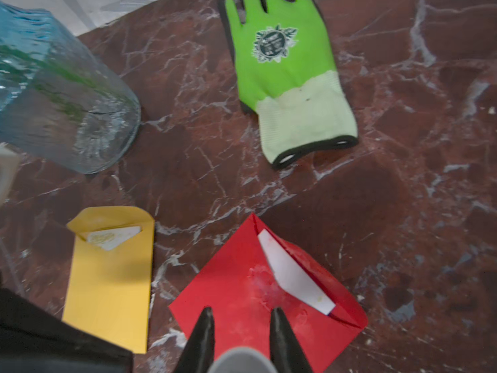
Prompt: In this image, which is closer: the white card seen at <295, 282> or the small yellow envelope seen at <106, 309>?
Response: the white card

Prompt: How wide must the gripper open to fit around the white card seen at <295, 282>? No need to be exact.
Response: ~21 millimetres

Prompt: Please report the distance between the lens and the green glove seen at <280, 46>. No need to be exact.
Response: ~228 millimetres

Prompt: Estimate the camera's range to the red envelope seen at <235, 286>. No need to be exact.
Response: ~185 millimetres

